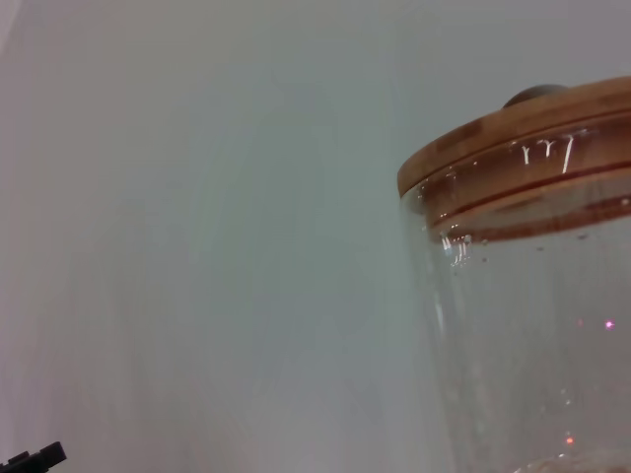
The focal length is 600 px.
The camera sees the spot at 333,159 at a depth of 45.7 centimetres.
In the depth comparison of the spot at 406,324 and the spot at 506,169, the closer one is the spot at 506,169.
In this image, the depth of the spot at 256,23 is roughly 51.9 centimetres.
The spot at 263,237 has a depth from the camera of 49.7 centimetres.
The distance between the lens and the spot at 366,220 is 43.3 centimetres.
